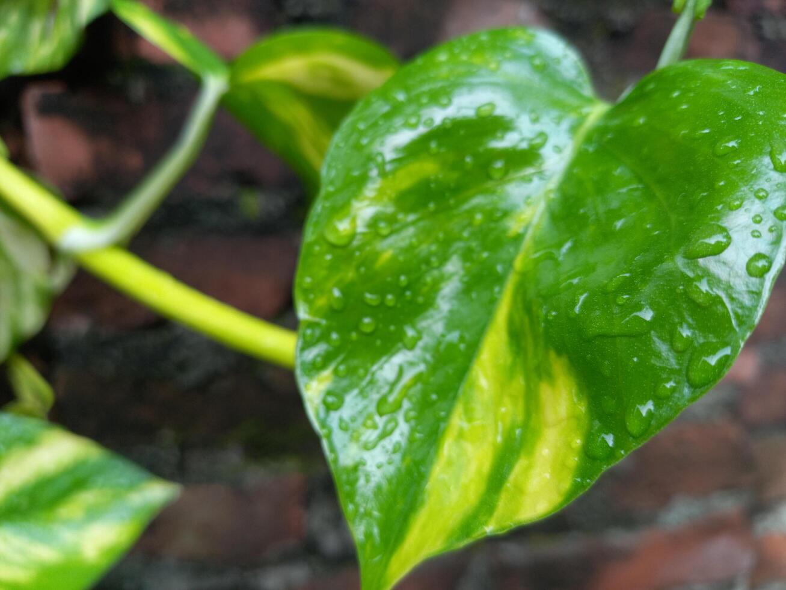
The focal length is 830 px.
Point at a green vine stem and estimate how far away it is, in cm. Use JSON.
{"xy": [153, 182], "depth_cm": 18.7}
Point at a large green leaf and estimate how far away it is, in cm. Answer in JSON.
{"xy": [304, 90], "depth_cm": 20.7}
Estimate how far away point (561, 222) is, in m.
0.140
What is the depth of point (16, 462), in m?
0.166
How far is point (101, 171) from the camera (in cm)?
22.9
